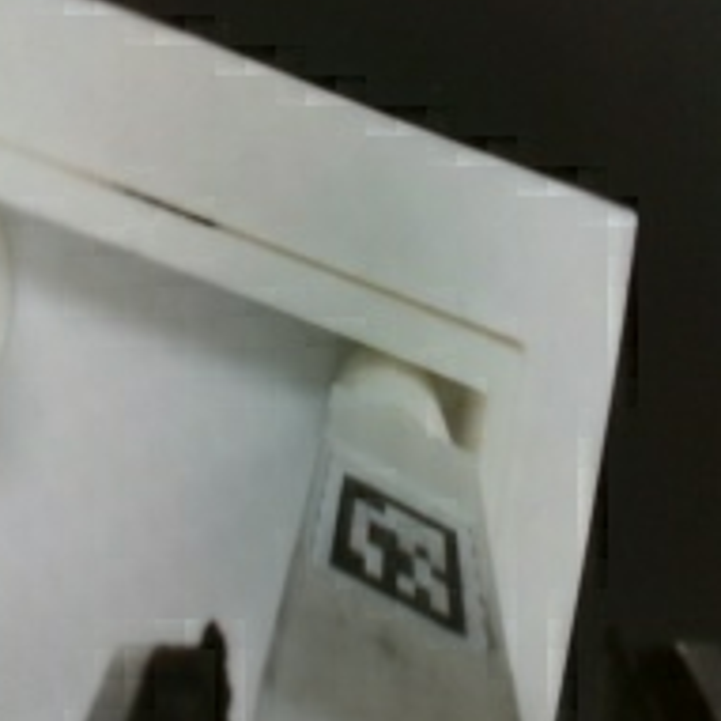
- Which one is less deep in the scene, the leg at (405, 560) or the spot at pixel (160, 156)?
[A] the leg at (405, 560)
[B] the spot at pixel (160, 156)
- A
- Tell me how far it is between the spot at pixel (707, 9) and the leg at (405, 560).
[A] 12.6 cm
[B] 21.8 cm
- A
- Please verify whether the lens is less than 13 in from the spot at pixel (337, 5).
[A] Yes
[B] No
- A
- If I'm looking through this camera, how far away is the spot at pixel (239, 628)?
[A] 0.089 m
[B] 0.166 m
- B
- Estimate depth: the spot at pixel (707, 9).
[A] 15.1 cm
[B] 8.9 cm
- A
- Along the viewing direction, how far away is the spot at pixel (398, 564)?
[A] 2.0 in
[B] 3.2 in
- B
